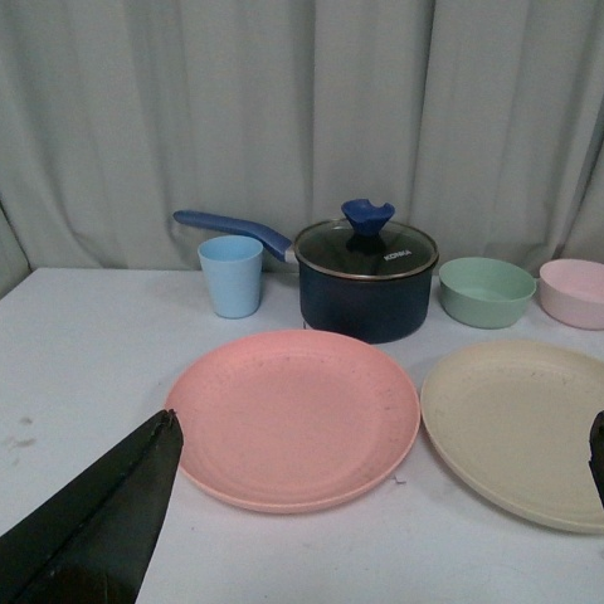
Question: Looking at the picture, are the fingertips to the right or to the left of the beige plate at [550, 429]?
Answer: left

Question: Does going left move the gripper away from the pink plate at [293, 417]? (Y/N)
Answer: N

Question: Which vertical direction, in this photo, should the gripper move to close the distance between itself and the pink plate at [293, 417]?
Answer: down

